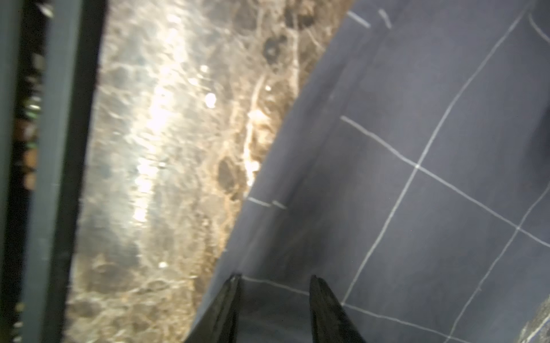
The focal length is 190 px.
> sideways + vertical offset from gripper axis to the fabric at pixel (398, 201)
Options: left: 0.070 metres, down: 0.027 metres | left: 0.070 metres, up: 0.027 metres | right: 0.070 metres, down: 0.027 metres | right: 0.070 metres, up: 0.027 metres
right: 0.070 metres, up: 0.027 metres
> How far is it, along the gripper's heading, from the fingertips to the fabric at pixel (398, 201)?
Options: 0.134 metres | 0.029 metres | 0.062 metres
0.029 metres
